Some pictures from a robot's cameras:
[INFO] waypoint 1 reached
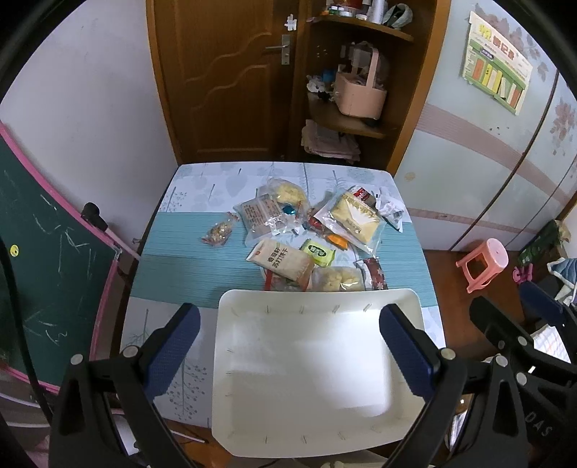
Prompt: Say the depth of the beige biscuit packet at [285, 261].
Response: around 16.2 in

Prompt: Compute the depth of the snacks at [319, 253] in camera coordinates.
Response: around 17.2 in

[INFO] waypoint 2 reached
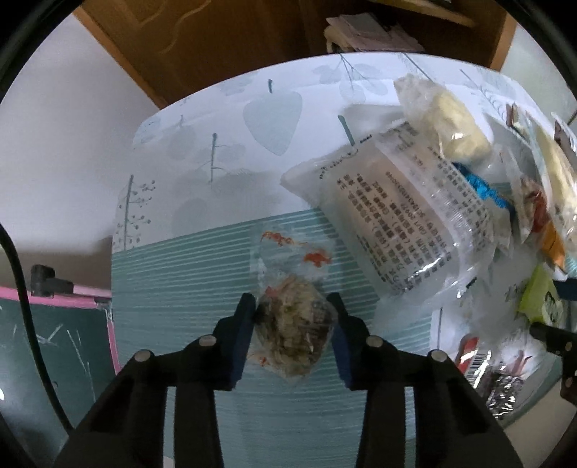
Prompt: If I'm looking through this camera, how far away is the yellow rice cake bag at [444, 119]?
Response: around 3.5 in

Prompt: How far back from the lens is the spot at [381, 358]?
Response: around 2.6 in

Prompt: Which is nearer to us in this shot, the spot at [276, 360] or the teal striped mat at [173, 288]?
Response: the spot at [276, 360]

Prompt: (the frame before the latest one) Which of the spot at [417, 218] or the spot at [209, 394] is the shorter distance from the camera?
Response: the spot at [209, 394]

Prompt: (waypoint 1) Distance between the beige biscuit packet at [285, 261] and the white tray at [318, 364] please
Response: around 7.7 in

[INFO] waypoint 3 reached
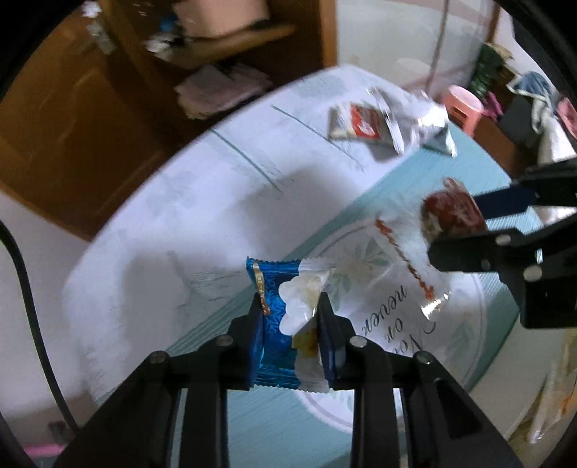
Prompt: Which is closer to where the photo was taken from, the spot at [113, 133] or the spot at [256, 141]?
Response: the spot at [256, 141]

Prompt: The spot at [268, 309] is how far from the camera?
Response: around 4.1 in

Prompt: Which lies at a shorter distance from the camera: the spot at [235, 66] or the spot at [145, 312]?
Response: the spot at [145, 312]

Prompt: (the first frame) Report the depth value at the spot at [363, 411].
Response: around 11.1 in

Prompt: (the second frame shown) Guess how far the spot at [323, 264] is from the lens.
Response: around 5.5 in

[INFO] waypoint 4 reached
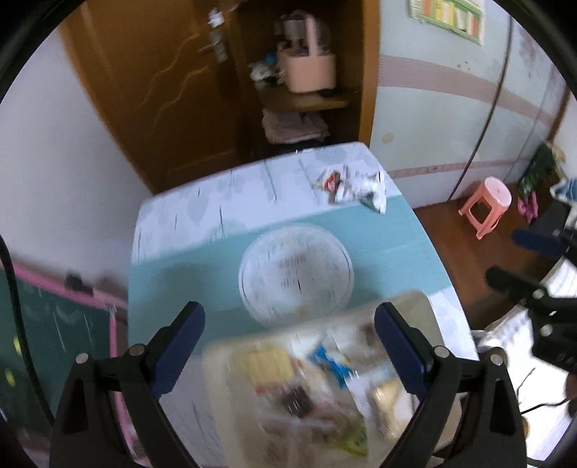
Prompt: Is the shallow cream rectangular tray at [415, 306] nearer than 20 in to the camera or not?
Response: yes

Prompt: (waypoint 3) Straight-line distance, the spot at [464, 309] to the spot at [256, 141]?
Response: around 11.3 in

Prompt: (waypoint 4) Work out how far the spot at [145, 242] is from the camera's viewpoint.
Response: around 18.5 in

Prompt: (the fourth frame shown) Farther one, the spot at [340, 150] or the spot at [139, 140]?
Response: the spot at [139, 140]

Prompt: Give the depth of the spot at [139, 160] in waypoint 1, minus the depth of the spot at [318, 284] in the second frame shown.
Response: 34.1 in

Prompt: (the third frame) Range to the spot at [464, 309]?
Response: around 6.0 in

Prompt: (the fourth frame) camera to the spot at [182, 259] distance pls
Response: around 17.1 in

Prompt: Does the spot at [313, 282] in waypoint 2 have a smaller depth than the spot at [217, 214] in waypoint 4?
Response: yes

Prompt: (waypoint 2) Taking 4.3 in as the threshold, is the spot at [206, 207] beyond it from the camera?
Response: yes

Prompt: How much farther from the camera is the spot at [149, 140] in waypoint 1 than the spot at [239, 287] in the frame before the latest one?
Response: 34.0 in

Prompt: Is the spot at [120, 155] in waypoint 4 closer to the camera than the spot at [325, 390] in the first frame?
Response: no

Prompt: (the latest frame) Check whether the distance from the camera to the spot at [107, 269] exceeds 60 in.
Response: no

